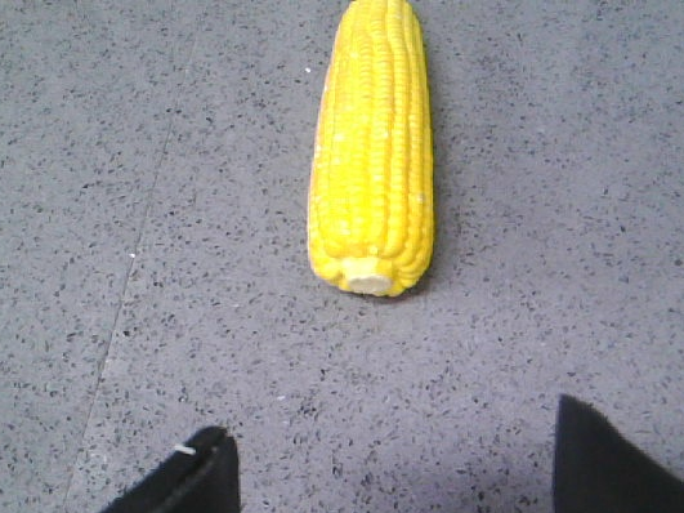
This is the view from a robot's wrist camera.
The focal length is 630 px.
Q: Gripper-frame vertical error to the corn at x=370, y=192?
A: up by 0.9 inches
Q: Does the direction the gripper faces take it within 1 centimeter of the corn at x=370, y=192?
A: nope
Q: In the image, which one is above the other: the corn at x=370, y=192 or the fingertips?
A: the corn at x=370, y=192
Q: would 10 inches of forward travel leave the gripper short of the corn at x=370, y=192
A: nope
